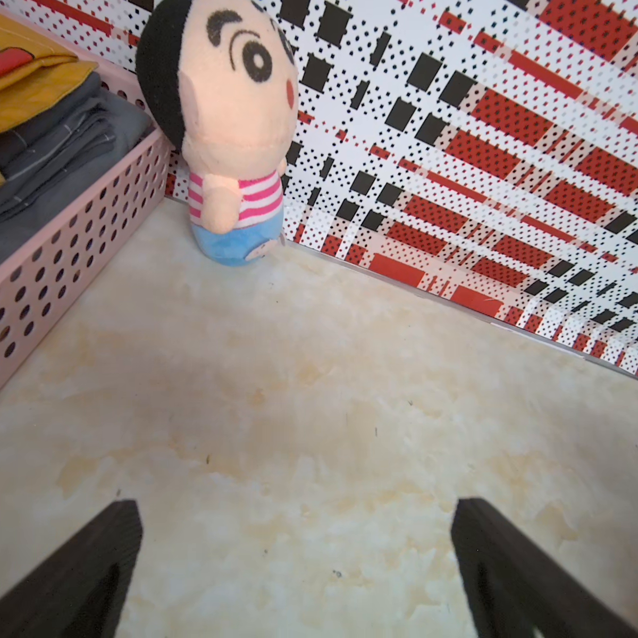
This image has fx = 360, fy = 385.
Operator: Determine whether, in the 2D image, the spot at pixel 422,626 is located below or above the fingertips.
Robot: The spot at pixel 422,626 appears below the fingertips in the 2D image.
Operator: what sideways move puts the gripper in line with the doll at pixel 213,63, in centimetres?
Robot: Probably 4.5cm left.
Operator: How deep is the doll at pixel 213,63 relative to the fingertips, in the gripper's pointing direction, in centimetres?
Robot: That'd be 17.7cm.
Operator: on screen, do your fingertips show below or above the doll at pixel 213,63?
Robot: In the shot, the fingertips are below the doll at pixel 213,63.
